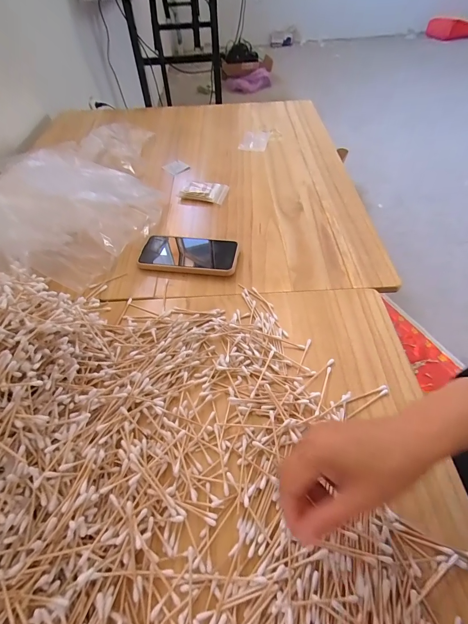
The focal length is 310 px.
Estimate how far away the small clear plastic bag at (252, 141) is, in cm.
80.7
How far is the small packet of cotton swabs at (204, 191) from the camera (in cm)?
65.2
